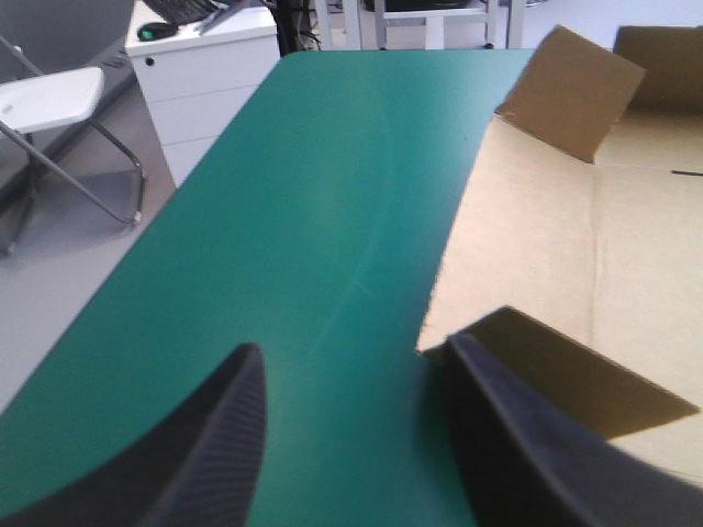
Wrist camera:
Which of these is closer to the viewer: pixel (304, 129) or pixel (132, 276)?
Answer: Pixel (132, 276).
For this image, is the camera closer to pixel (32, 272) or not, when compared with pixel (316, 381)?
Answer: No.
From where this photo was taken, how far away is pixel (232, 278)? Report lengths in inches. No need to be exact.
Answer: Around 16 inches.
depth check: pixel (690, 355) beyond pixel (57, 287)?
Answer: No.
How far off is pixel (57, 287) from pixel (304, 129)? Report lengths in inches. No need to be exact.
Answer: Around 54 inches.
